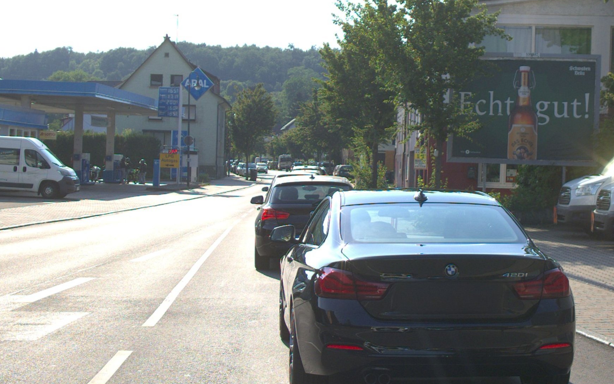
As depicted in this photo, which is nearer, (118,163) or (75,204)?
(75,204)

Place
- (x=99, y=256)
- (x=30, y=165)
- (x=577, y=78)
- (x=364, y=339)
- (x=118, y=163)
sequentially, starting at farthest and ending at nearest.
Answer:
(x=118, y=163) → (x=30, y=165) → (x=577, y=78) → (x=99, y=256) → (x=364, y=339)

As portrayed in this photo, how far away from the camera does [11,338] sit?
1098 cm

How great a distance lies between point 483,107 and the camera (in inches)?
1225

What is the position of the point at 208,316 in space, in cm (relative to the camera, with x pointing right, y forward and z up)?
(-103, 1277, -130)

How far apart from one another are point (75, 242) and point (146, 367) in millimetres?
15624

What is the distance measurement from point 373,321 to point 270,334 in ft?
15.2

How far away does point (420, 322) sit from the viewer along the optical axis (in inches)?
276

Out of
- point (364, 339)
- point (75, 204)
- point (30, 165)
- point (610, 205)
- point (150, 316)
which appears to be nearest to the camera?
point (364, 339)

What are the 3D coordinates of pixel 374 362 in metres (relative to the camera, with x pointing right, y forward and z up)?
(0.38, 6.88, -0.96)

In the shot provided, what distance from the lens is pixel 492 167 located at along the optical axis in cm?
3747

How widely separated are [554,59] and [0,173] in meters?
26.1

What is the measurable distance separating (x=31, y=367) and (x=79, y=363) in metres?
0.41

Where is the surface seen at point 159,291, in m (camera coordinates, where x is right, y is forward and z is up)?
(-1.86, 15.27, -1.25)

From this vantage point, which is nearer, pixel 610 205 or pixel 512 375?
pixel 512 375

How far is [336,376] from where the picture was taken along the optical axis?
6.89 m

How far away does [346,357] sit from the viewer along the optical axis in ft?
22.6

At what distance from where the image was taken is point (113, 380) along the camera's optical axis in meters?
8.77

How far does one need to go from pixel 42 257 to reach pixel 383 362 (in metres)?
14.6

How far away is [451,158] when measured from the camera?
2990cm

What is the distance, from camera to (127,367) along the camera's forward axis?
9.44 metres

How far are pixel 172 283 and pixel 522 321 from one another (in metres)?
9.89
